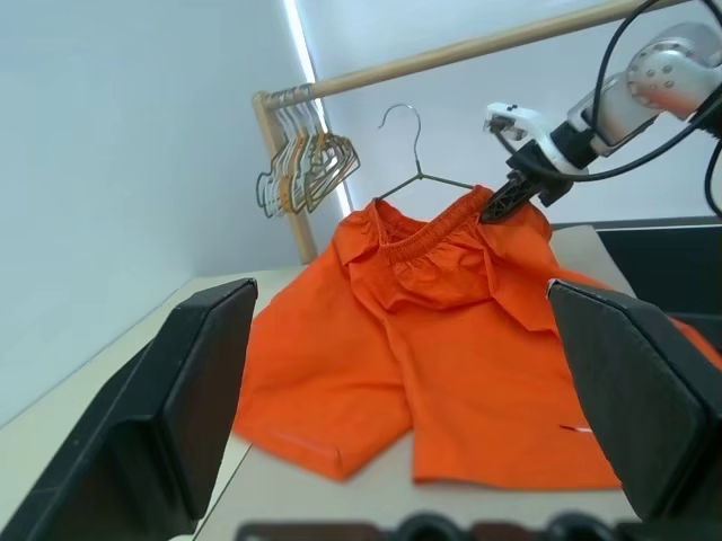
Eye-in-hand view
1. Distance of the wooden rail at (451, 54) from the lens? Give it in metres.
The camera is 0.685 metres from the wooden rail at (451, 54).
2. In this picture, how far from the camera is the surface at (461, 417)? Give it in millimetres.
Close to 360 millimetres.
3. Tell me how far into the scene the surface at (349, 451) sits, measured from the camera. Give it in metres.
Approximately 0.359 metres.
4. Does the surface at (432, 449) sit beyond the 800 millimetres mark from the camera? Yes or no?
no
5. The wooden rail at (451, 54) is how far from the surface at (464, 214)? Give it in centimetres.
Looks like 34.8 centimetres.
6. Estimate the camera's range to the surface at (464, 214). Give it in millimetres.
Depth: 472 millimetres.
